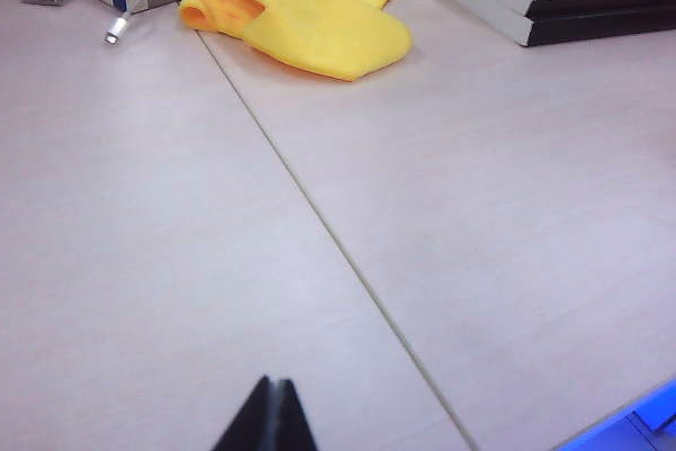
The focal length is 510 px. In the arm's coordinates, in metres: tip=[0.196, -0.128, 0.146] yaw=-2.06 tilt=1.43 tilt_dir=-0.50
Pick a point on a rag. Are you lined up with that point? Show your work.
Rag: pixel (298, 11)
Where the gripper would land if it went straight down: below the picture
Error right in the picture ≈ -0.013 m
Error up in the picture ≈ 0.391 m
Picture right, in the arm's axes = (cos(yaw), sin(yaw)) = (cos(-2.06), sin(-2.06)) = (-0.470, -0.883)
Picture up, in the arm's axes = (-sin(yaw), cos(yaw)) = (0.883, -0.470)
Move = error right × picture right + error up × picture up = -0.013 × (-0.470, -0.883) + 0.391 × (0.883, -0.470) = (0.351, -0.172) m
New position = tip + move = (0.196, -0.128) + (0.351, -0.172) = (0.547, -0.300) m
Length of the move = √(0.351² + (-0.172)²) = 0.391 m
Lined up (within 0.02 m)? 0.391 ≥ 0.02, so no
